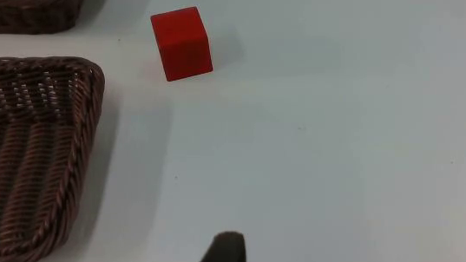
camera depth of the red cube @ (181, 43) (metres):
0.512
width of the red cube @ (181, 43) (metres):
0.048
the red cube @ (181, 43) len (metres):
0.068
